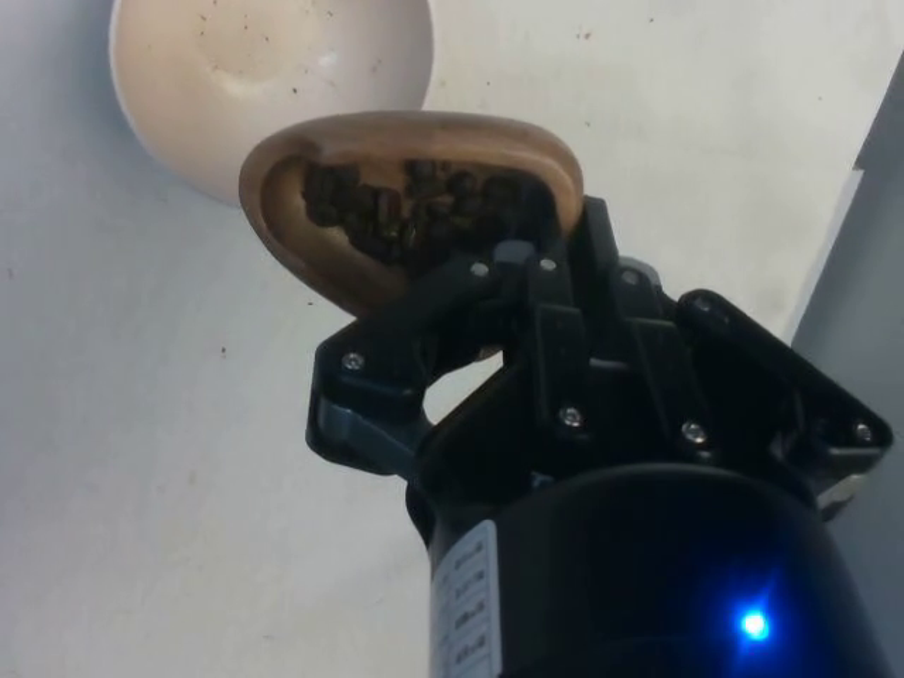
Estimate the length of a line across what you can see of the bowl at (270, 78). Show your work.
True size ≈ 11.5 cm
Opposite edges: (119, 103), (423, 103)
Apparent size = 423 − 119 = 304 px
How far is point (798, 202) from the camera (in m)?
0.53
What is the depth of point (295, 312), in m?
0.45
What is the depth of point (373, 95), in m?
0.37
